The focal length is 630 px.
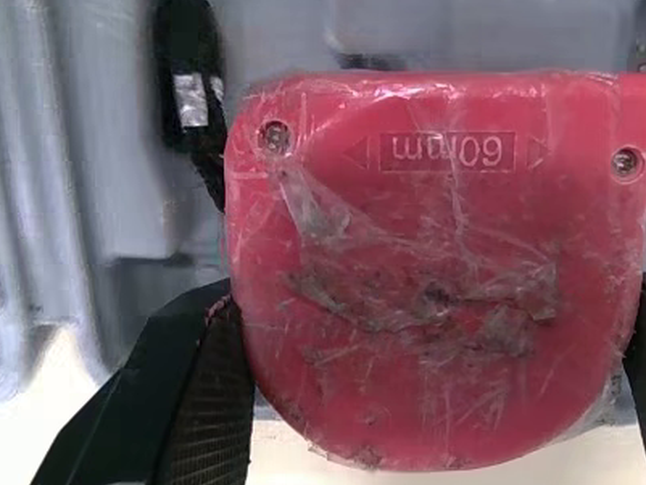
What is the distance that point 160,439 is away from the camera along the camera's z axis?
0.062 meters

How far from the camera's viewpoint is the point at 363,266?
80 millimetres

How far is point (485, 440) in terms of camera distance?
0.283 ft

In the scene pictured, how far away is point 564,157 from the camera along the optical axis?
0.075 meters

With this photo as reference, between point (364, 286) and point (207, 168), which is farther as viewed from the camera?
point (207, 168)

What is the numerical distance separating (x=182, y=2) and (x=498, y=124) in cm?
5.8

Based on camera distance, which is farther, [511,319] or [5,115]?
[5,115]

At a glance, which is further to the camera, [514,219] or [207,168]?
[207,168]

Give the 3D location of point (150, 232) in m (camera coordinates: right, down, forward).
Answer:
(-0.030, -0.002, 0.113)

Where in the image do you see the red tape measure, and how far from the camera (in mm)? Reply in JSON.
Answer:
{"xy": [434, 271], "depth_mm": 80}

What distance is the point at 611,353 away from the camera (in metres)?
0.082

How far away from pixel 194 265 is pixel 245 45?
0.134 feet

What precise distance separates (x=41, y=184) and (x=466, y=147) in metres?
0.072

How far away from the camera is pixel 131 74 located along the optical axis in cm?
10.6

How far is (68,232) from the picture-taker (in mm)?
111

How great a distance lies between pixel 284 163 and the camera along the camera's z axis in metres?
0.078

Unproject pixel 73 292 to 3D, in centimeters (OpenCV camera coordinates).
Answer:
(-4.3, 0.9, 11.5)
